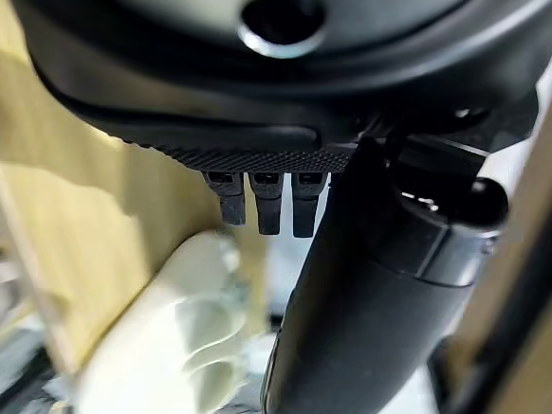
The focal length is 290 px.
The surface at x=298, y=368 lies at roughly 81 millimeters from the camera.
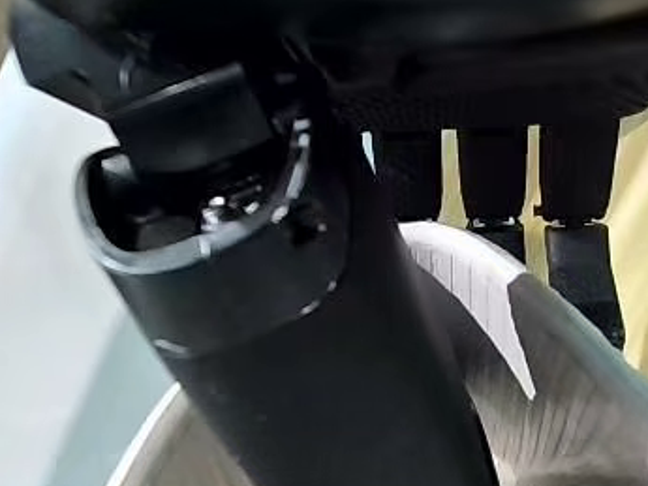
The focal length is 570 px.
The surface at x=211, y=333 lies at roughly 59 millimeters from the camera.
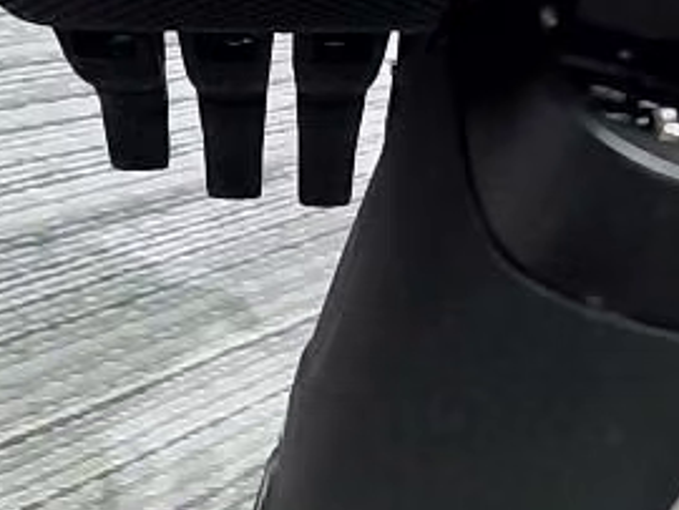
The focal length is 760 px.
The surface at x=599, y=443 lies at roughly 72 millimeters from the camera.
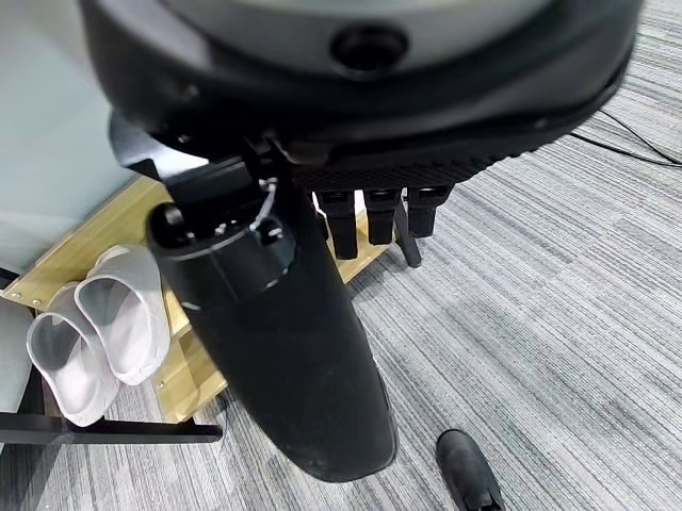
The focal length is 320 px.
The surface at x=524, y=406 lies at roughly 516 millimeters from the camera.
